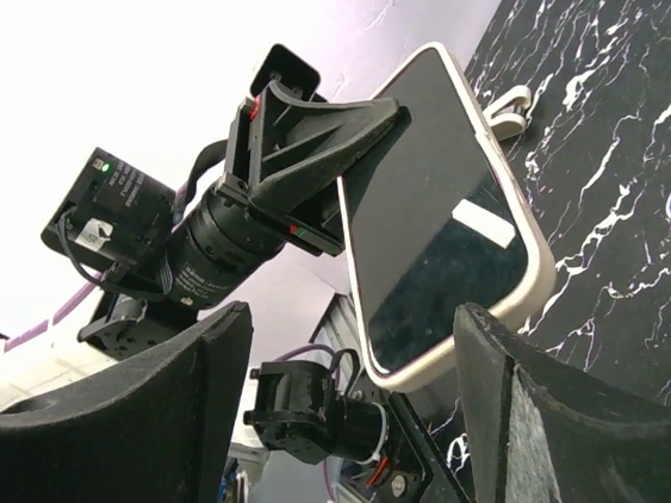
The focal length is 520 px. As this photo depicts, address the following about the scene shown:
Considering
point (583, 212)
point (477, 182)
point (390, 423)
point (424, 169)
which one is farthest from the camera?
point (390, 423)

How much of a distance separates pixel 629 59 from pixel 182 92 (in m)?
0.512

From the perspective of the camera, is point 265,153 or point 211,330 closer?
point 211,330

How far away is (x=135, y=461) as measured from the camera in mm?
80

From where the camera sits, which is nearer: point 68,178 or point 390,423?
point 390,423

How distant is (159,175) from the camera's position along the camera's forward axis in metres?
0.698

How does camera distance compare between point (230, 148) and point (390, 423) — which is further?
point (390, 423)

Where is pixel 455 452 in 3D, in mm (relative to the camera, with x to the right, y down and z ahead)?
(106, 176, 444)

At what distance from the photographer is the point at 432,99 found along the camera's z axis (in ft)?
0.701

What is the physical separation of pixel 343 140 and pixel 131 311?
0.674 ft

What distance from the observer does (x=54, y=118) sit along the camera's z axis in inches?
25.65

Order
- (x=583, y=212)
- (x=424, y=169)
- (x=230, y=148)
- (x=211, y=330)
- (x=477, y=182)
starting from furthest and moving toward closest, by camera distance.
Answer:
(x=583, y=212) > (x=230, y=148) > (x=424, y=169) > (x=477, y=182) > (x=211, y=330)

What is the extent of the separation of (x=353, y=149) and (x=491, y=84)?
46.3cm

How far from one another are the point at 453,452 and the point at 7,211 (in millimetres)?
605

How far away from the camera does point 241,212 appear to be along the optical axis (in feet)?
0.974

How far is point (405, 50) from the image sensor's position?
2.348 feet

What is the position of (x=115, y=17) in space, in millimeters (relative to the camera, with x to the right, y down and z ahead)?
(-259, -277, 631)

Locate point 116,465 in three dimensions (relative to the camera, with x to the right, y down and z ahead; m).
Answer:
(-0.030, 0.030, 0.074)

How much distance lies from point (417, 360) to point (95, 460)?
108mm

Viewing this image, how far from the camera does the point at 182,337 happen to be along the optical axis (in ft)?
0.381

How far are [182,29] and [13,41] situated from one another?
186mm

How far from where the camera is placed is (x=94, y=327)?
380 millimetres

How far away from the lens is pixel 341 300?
2.641 ft
